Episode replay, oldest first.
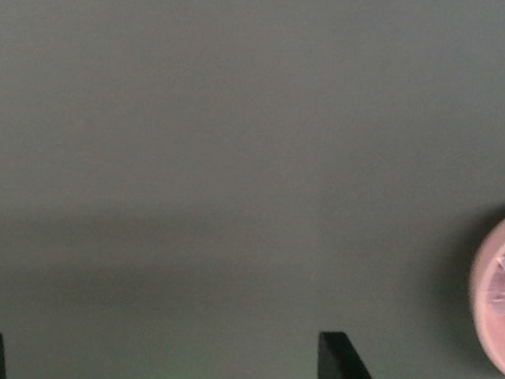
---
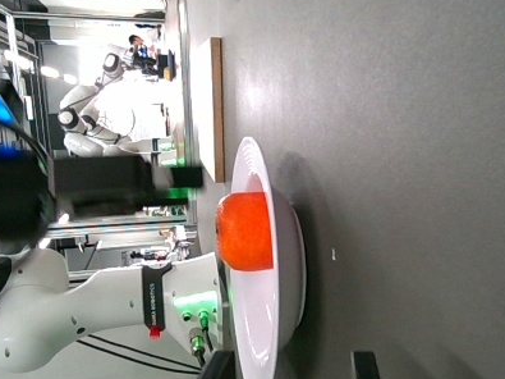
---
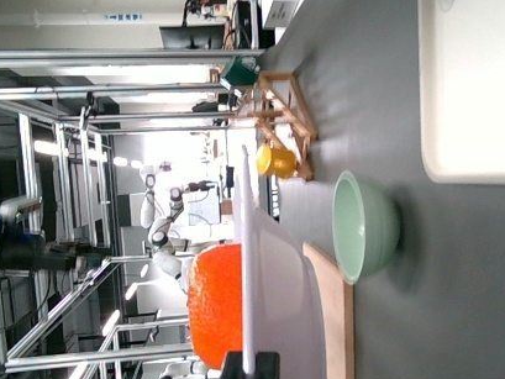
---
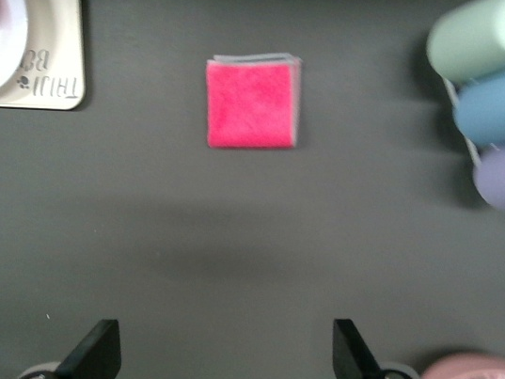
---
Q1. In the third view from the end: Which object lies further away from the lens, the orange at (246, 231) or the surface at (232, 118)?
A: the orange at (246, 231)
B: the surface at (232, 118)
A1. B

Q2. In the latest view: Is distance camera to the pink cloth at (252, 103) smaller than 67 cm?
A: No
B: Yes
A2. B

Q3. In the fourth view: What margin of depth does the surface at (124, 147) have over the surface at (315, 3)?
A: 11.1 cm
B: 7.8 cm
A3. B

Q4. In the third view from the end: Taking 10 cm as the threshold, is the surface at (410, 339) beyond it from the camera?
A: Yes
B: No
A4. A

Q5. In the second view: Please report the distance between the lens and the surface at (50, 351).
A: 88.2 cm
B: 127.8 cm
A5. A

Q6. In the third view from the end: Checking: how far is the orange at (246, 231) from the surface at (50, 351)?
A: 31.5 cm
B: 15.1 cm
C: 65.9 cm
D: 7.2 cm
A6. C

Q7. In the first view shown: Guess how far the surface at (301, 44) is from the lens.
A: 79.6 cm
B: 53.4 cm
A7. B

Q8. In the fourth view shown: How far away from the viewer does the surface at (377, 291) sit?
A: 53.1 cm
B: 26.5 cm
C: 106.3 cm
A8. A

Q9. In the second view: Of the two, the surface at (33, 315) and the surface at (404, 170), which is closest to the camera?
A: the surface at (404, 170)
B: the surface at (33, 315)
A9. A

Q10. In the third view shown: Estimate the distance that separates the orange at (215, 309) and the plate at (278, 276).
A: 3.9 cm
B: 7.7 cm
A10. A

